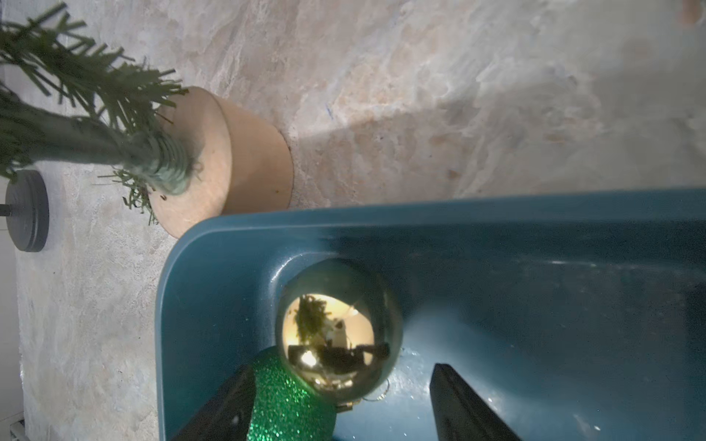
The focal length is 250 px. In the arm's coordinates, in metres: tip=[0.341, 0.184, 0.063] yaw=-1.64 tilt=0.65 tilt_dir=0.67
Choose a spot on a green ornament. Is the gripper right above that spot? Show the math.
Green ornament: at (292, 415)
Spot straight below the gripper: (345, 372)
Gap right in the picture ≈ -0.027 m
Gap up in the picture ≈ -0.025 m
Picture right, in the arm's axes = (cos(yaw), sin(yaw)) = (cos(-1.64), sin(-1.64)) = (-0.069, -0.998)
Picture up, in the arm's axes = (-sin(yaw), cos(yaw)) = (0.998, -0.069)
Move = gap right × picture right + gap up × picture up = -0.027 × (-0.069, -0.998) + (-0.025) × (0.998, -0.069) = (-0.023, 0.029) m
New position = tip + move = (0.341, 0.184) + (-0.023, 0.029) = (0.318, 0.213) m
Length of the move = √((-0.023)² + 0.029²) = 0.037 m
Lined up (within 0.02 m)? 0.037 ≥ 0.02, so no
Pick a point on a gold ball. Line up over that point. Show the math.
Gold ball: at (339, 317)
Spot straight below the gripper: (345, 372)
Gap right in the picture ≈ -0.001 m
Gap up in the picture ≈ 0.020 m
Picture right, in the arm's axes = (cos(yaw), sin(yaw)) = (cos(-1.64), sin(-1.64)) = (-0.069, -0.998)
Picture up, in the arm's axes = (-sin(yaw), cos(yaw)) = (0.998, -0.069)
Move = gap right × picture right + gap up × picture up = -0.001 × (-0.069, -0.998) + 0.020 × (0.998, -0.069) = (0.020, 0.000) m
New position = tip + move = (0.341, 0.184) + (0.020, 0.000) = (0.361, 0.184) m
Length of the move = √(0.020² + 0.000²) = 0.02000 m
Lined up before moving (within 0.02 m)? 0.02000 ≥ 0.02, so no
